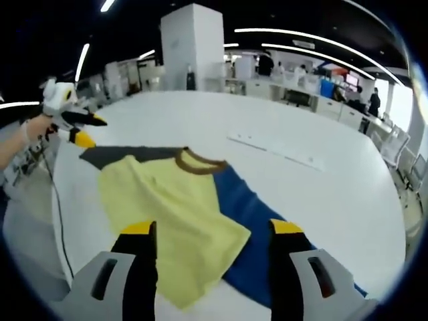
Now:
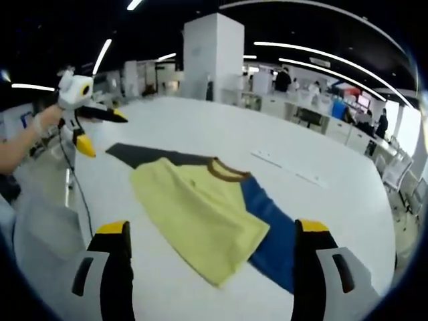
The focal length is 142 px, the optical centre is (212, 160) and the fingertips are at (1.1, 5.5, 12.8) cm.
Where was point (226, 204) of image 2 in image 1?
[191, 205]
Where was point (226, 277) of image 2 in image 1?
[194, 301]
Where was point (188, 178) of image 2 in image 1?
[150, 176]
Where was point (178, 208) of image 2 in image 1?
[138, 213]
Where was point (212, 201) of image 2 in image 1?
[174, 202]
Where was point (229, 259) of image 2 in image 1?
[197, 277]
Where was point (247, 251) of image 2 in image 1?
[220, 266]
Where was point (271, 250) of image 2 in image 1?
[251, 261]
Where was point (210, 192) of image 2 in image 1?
[172, 191]
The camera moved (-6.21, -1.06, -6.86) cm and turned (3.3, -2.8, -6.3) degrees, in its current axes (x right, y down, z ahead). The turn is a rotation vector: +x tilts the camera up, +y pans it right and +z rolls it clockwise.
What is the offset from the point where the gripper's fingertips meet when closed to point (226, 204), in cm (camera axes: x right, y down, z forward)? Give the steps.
Same point in image 1: (191, 205)
Lens distortion: small
Corrected for the turn = (191, 205) rotated by (-3.3, 2.8, 6.3) degrees = (192, 212)
Disparity in x = 192 - 226 = -34 px
Pixels from centre = 192 - 212 = -20 px
Depth = (focal length * move right - pixels from centre * move ahead) / disparity = (142 * (-6.21) - (-20) * (-6.86)) / (-34) = (-881.82 - 137.2) / (-34) = -1019.02 / (-34) = 30.0 cm
Right of the camera ≈ 3.1 cm
Down from the camera ≈ 9.6 cm
From the fingertips = (right, down, depth) - fingertips = (3.1, 9.6, 30.0) - (1.1, 5.5, 12.8) = (2.0, 4.1, 17.2) cm
If I closed now, would that point be between the fingertips? no
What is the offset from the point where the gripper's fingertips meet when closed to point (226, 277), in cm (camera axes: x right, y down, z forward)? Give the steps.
Same point in image 1: (194, 301)
Lens distortion: too large to triangulate
Depth ≈ 17.2 cm
Right of the camera ≈ 2.4 cm
Down from the camera ≈ 18.9 cm
From the fingertips = (right, down, depth) - fingertips = (2.4, 18.9, 17.2) - (1.1, 5.5, 12.8) = (1.3, 13.4, 4.4) cm
If I closed now, would that point be between the fingertips? no
